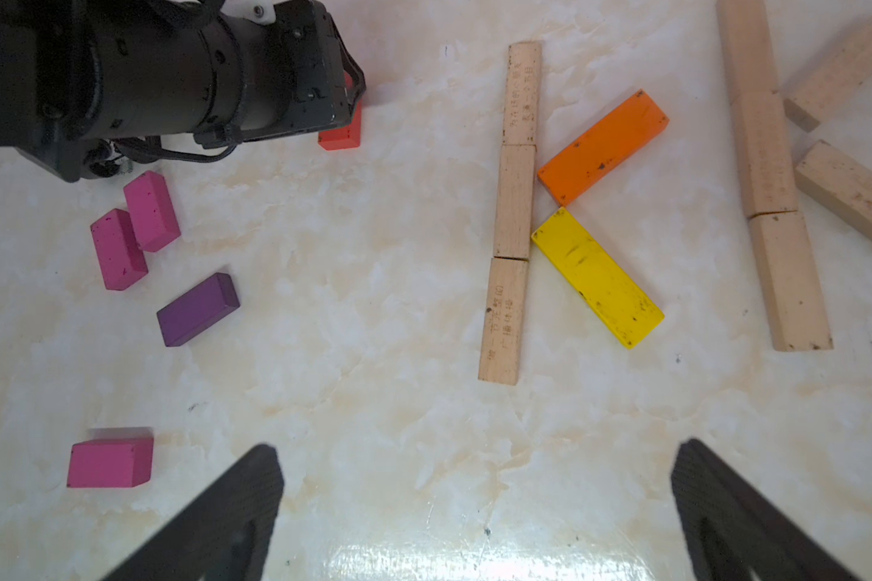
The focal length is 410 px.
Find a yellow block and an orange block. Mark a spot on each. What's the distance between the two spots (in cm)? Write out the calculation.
Yellow block: at (626, 310), depth ~ 25.5 cm
Orange block: at (622, 132), depth ~ 27.9 cm
Offset across the image ~ 10.9 cm
Depth offset = 27.9 - 25.5 = 2.4 cm
Straight-line distance = sqrt(offset across the image**2 + depth offset**2) = sqrt(10.9**2 + 2.4**2) = 11.2 cm
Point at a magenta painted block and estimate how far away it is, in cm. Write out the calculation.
Pixel: (147, 196)
Edges: (140, 175), (162, 248)
Apparent size = sqrt((162 - 140)**2 + (248 - 175)**2) = 76 px
Physical size ~ 6.4 cm
Depth = focal length * physical size / apparent size = 410 * 6.4 / 76 = 34.5 cm
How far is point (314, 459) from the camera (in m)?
0.29
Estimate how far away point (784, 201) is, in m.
0.25
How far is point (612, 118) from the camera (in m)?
0.28
